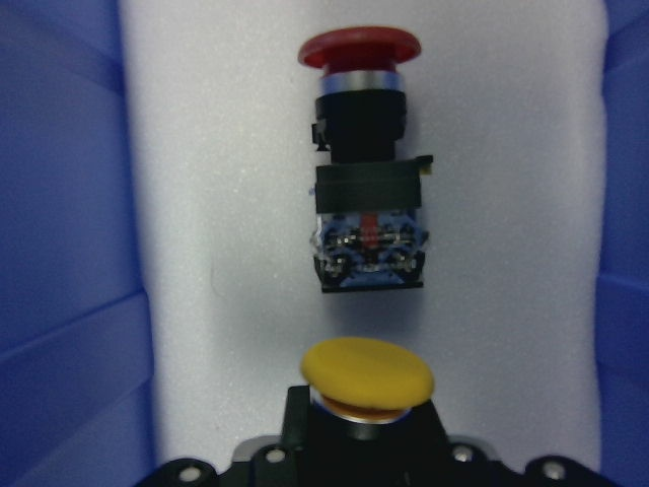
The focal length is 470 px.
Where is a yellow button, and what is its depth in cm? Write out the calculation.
Position in the image: (361, 372)
Edges: (301, 366), (433, 380)
Size in the image = √((433 − 301)² + (380 − 366)²) = 133 px
Actual size ≈ 3.7 cm
Distance from the camera = focal length × actual size ÷ size in the image = 470 × 3.7 ÷ 133 = 13.1 cm
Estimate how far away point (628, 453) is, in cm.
16.2
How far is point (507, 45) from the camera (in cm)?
16.6
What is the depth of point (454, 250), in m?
0.173
